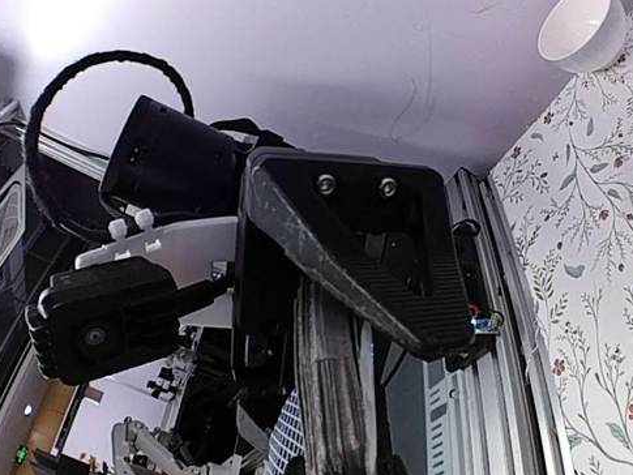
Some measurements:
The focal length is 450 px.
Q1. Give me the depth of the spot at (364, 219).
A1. Approximately 14.2 cm

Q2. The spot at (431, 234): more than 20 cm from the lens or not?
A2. No

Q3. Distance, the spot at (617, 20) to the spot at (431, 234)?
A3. Approximately 42.0 cm

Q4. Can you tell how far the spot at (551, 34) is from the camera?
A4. Approximately 43.9 cm

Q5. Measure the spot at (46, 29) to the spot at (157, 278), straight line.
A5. Approximately 65.3 cm

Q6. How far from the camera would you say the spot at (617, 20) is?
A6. Approximately 34.8 cm

